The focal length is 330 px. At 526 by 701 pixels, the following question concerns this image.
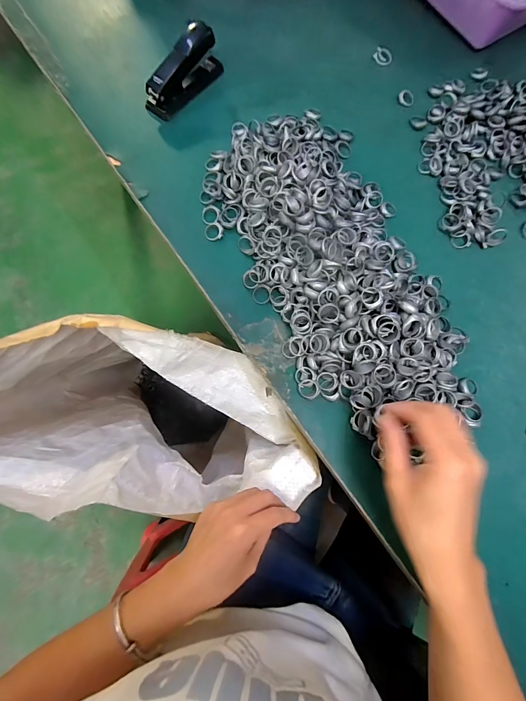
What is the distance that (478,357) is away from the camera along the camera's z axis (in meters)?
0.39

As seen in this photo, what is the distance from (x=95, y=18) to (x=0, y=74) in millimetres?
1197

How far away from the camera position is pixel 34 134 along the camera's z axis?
4.143 ft

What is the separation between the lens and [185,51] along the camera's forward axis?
444mm

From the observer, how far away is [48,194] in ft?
4.19

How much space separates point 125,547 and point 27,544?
1.028ft

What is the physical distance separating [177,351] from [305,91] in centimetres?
42.3

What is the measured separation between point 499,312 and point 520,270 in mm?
68

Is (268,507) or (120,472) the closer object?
(268,507)

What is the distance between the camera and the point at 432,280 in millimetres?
405

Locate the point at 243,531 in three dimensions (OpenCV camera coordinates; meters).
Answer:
(-0.017, 0.155, 0.285)

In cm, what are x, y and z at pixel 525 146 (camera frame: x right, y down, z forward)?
(36.4, -28.3, 46.3)

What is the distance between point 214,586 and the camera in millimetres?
278

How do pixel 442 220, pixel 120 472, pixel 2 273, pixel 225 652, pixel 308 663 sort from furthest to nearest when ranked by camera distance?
1. pixel 2 273
2. pixel 442 220
3. pixel 120 472
4. pixel 308 663
5. pixel 225 652

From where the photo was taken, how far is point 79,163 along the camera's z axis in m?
1.29

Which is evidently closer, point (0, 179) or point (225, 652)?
point (225, 652)

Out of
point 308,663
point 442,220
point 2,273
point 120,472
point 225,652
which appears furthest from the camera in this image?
point 2,273

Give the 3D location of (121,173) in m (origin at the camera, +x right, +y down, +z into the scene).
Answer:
(-0.186, -0.234, 0.441)

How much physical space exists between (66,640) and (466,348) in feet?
1.64

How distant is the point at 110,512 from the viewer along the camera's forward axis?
3.336ft

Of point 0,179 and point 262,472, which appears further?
point 0,179

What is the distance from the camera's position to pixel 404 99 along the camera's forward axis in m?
0.49

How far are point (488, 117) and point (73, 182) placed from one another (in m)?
1.37
